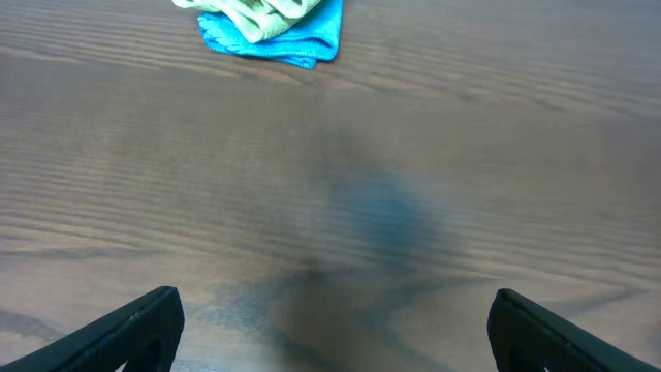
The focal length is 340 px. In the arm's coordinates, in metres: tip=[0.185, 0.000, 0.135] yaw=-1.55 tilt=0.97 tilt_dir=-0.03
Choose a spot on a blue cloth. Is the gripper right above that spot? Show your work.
Blue cloth: at (308, 42)
Where the gripper would land: (314, 346)
Error right in the picture ≈ -0.017 m
Error up in the picture ≈ 0.274 m
Picture right, in the arm's axes = (cos(yaw), sin(yaw)) = (cos(-1.55), sin(-1.55)) = (0.021, -1.000)
Picture up, in the arm's axes = (-sin(yaw), cos(yaw)) = (1.000, 0.021)
Move = error right * picture right + error up * picture up = -0.017 * (0.021, -1.000) + 0.274 * (1.000, 0.021) = (0.274, 0.023) m
Goal = tip + move = (0.185, 0.000) + (0.274, 0.023) = (0.459, 0.023) m
Distance to move = sqrt(0.274^2 + 0.023^2) = 0.275 m
Lined up (within 0.02 m)? 0.275 >= 0.02, so no
